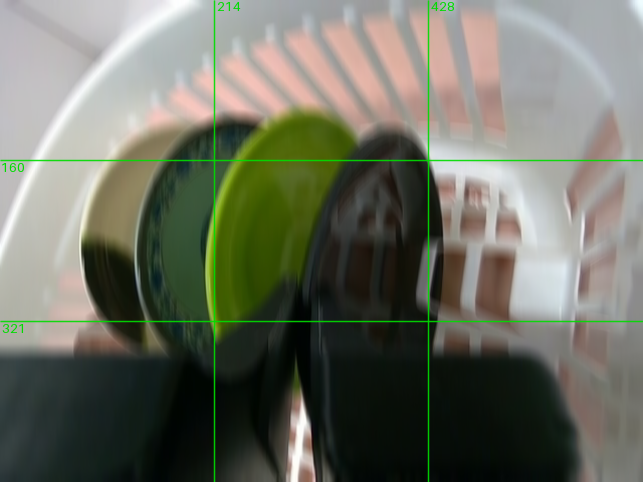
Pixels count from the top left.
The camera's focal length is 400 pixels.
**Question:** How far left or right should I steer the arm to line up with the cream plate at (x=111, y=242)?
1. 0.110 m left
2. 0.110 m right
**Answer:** 1. 0.110 m left

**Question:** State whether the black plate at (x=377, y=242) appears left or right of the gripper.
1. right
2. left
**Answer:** 1. right

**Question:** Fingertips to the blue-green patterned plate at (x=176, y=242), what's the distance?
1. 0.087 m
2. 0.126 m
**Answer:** 1. 0.087 m

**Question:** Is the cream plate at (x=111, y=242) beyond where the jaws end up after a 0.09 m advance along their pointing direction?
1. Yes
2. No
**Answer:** 2. No

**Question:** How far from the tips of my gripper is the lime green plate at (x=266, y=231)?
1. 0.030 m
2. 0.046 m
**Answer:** 2. 0.046 m

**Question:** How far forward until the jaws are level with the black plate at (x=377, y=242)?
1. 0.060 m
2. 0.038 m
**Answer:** 2. 0.038 m

